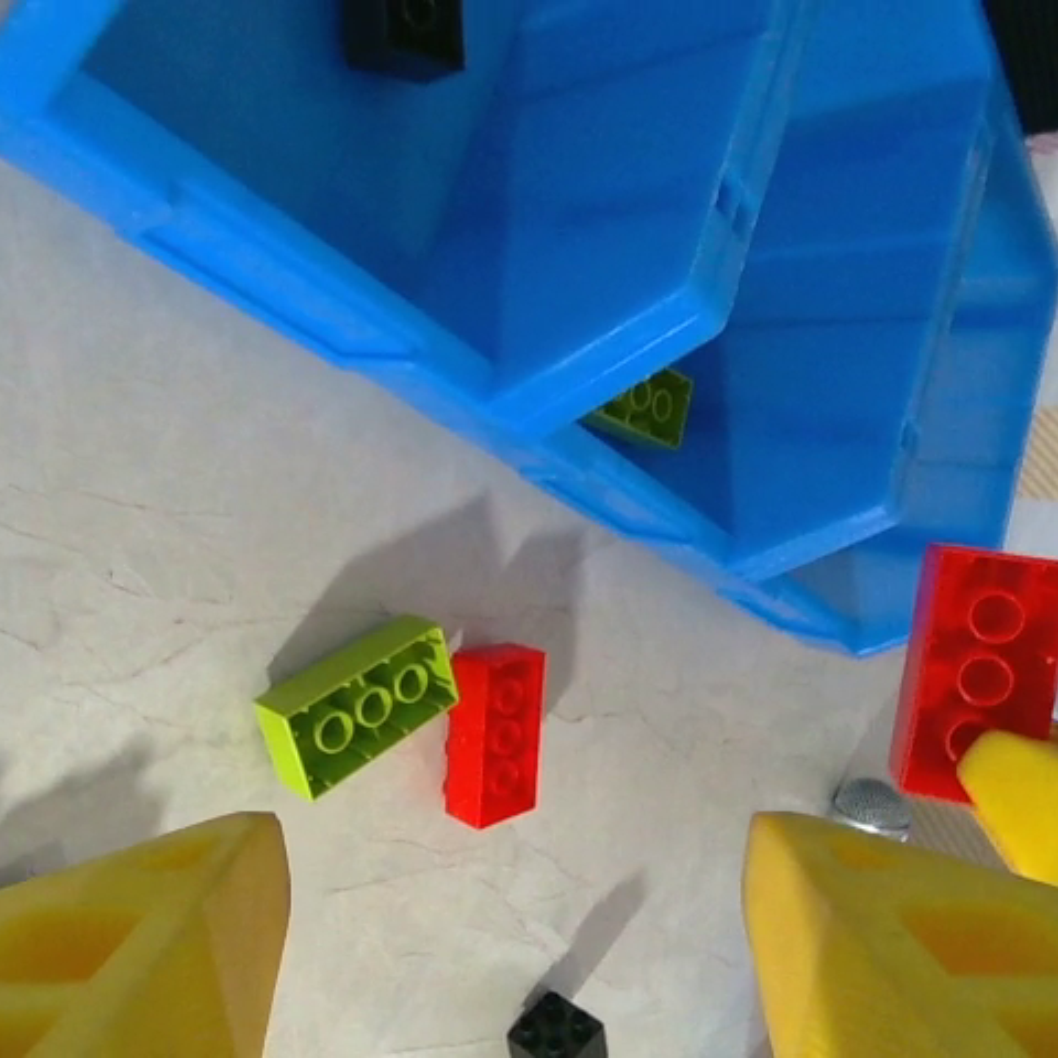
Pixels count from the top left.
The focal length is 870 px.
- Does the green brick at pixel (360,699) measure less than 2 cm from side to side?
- no
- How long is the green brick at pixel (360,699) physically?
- 6.7 cm
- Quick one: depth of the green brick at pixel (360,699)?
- 27.6 cm
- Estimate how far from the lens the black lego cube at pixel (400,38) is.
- 25.5 cm
